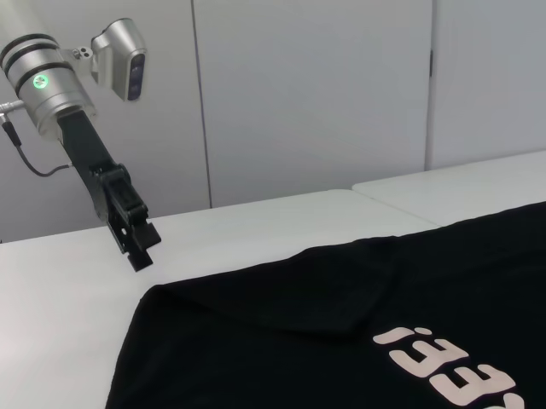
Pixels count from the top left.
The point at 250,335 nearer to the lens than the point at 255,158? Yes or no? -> yes
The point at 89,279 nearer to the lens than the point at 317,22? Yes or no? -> yes
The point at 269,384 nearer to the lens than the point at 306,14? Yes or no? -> yes
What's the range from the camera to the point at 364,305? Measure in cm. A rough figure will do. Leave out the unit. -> 48
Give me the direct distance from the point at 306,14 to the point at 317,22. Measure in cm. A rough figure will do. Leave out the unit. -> 2
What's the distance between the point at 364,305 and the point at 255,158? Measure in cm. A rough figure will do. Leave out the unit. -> 47
